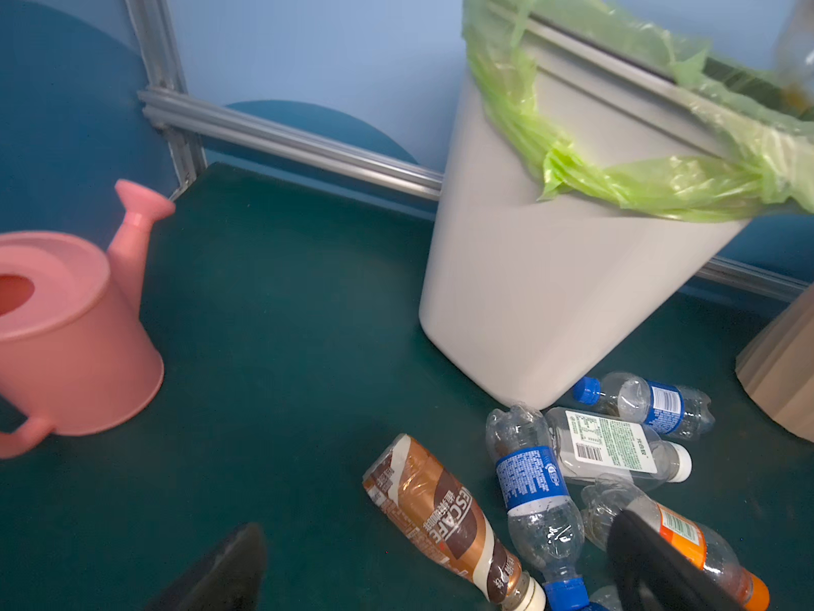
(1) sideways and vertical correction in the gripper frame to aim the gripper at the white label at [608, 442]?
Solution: 18.7 centimetres right; 16.1 centimetres down.
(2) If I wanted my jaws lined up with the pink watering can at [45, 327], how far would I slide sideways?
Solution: 23.0 centimetres left.
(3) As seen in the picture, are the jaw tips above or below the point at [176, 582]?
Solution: Above.
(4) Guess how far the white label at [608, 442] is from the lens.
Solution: 35.4 centimetres.
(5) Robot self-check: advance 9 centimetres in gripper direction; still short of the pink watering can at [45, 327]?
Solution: Yep.
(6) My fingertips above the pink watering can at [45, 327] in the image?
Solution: Nope.
